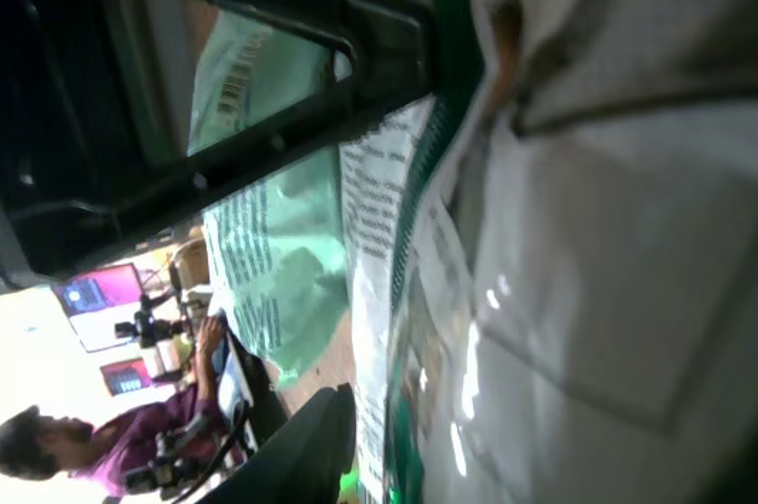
Looking at the gripper, is the barcode @ (235, 84) off to its left or its right? It's left for the barcode @ (235, 84).
The barcode @ (235, 84): does the gripper go up or down in its camera picture to point straight at it? The answer is up.
How far to go forward till I'm level with the barcode @ (235, 84) in mm? Roughly 52 mm.
